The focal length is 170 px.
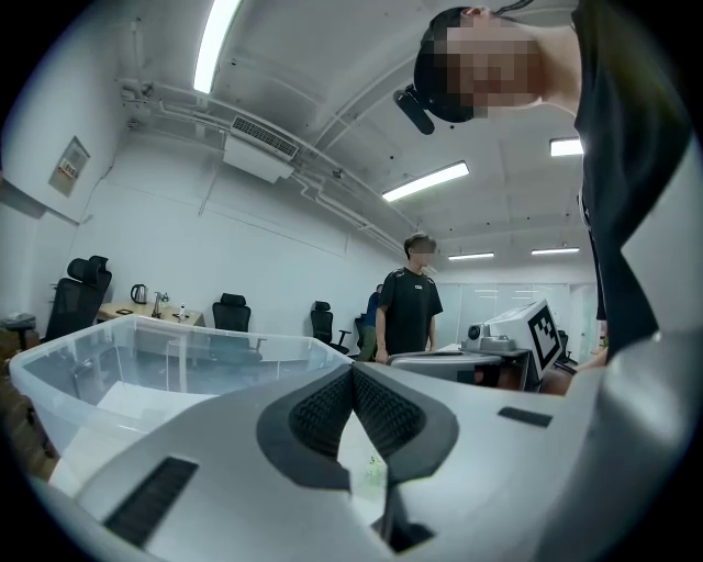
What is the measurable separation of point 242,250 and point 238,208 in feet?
2.173

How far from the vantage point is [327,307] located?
2.966m

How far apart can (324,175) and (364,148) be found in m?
0.789

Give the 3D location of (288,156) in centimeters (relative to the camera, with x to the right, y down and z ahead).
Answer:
(-81.8, -161.8, 176.0)

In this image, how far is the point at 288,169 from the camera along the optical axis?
1.943 m

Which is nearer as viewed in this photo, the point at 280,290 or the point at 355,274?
the point at 280,290

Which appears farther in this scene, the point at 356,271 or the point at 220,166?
the point at 356,271

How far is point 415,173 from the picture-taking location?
105.03 inches

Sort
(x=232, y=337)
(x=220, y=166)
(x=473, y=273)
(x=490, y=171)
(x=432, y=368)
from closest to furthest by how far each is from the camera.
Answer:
(x=432, y=368) → (x=232, y=337) → (x=220, y=166) → (x=490, y=171) → (x=473, y=273)

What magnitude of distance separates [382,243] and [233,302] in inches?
127.21

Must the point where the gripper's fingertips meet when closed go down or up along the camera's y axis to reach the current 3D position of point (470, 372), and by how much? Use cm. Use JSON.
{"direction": "down", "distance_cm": 2.4}

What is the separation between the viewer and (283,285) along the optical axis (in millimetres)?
2576

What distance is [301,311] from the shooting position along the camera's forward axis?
276.2cm

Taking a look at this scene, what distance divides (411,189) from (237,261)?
2.626 metres

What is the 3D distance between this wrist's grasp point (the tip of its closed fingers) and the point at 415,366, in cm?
5.5

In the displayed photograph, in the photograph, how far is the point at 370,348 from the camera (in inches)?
91.13

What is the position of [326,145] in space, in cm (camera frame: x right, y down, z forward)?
(-38.4, -208.6, 209.8)

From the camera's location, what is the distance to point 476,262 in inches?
185.70

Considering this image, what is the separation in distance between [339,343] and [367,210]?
9.442 ft

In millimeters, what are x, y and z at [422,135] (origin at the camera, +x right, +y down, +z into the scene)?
(1033, -2155, 1859)

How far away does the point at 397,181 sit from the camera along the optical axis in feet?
9.689

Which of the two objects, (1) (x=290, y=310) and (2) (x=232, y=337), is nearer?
(2) (x=232, y=337)

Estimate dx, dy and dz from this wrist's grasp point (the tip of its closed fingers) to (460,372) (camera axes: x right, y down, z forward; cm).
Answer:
(8.5, 2.5, 0.7)

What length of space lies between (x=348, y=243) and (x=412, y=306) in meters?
2.587

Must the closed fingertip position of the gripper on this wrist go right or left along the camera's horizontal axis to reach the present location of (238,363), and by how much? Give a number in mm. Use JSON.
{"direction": "left", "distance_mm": 382}

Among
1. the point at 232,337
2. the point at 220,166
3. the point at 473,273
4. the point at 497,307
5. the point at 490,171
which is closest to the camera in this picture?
the point at 232,337

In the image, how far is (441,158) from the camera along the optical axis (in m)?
2.190
